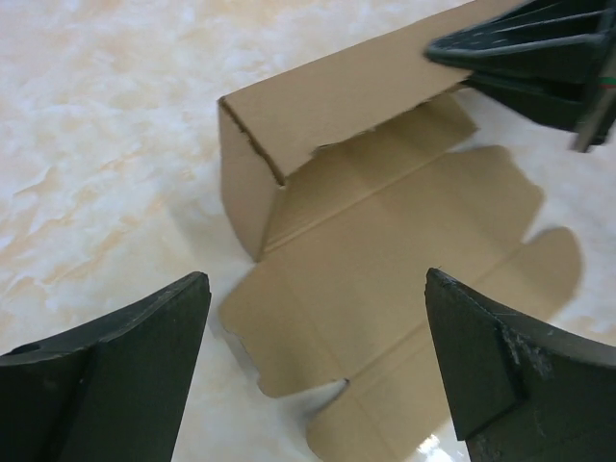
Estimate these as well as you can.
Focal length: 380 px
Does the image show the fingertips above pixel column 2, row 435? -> Yes.
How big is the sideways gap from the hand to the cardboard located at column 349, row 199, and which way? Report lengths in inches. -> Right: 0.9 inches.
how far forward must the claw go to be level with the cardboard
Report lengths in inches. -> 4.2 inches.
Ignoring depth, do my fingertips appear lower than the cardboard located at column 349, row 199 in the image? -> Yes.
